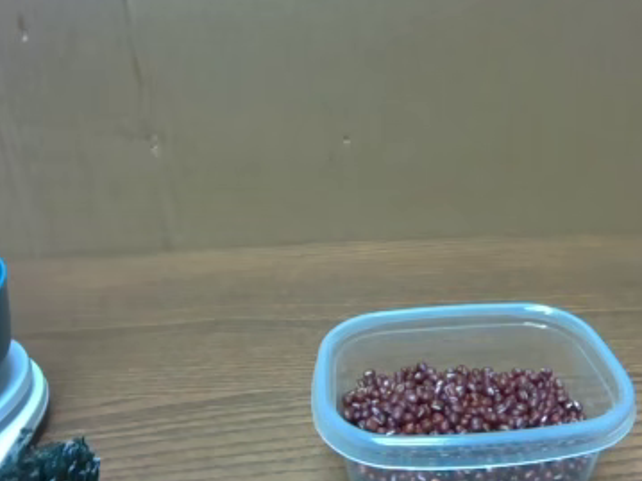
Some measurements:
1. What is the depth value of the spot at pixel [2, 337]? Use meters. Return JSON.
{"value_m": 0.364}
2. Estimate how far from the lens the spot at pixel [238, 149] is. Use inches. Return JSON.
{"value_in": 23.6}
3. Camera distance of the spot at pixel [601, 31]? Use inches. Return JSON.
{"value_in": 21.1}
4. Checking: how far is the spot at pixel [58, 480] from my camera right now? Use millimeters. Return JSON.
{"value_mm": 88}
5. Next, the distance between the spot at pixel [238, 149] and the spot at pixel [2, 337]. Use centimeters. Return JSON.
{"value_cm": 30.0}
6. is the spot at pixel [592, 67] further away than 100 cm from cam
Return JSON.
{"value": false}
